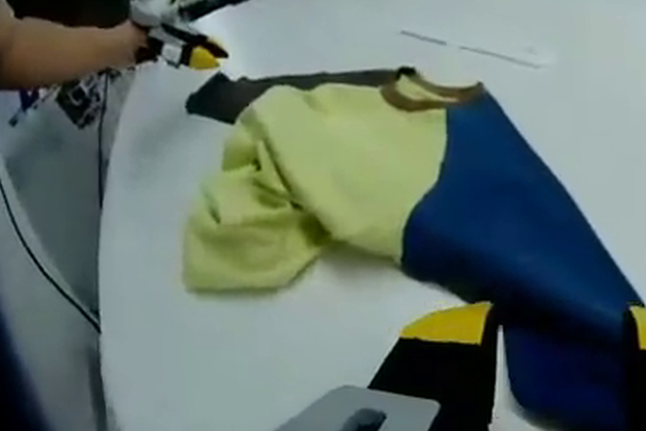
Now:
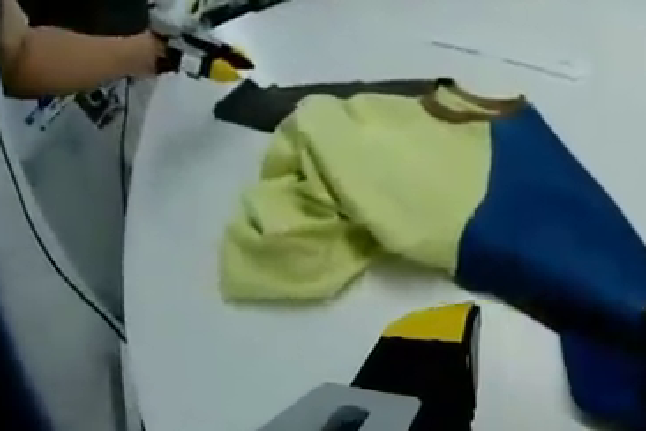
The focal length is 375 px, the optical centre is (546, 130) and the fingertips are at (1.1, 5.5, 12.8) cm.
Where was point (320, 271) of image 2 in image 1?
[275, 260]
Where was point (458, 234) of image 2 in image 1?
[403, 221]
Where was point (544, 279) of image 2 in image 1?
[494, 271]
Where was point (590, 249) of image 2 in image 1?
[543, 241]
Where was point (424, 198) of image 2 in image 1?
[375, 187]
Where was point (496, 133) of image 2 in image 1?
[452, 121]
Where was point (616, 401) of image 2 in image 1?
[573, 400]
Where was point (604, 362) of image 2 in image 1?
[555, 359]
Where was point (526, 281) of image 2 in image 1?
[474, 272]
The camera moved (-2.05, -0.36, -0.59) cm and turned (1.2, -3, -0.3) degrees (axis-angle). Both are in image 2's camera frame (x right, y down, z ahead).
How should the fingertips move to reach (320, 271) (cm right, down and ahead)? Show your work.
Match in image 1: (275, 260)
Lens distortion: too large to triangulate
Depth ≈ 20.3 cm
Right of the camera ≈ -14.9 cm
Down from the camera ≈ 9.3 cm
From the fingertips = (right, down, depth) - fingertips = (-14.9, 9.3, 20.3) - (1.1, 5.5, 12.8) = (-16.0, 3.8, 7.5) cm
Is that point where the fingertips would close? no
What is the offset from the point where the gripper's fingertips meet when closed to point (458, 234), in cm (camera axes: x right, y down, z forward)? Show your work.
Match in image 1: (403, 221)
Lens distortion: too large to triangulate
Depth ≈ 21.5 cm
Right of the camera ≈ -5.3 cm
Down from the camera ≈ 6.2 cm
From the fingertips = (right, down, depth) - fingertips = (-5.3, 6.2, 21.5) - (1.1, 5.5, 12.8) = (-6.4, 0.7, 8.7) cm
Is that point where the fingertips would close? no
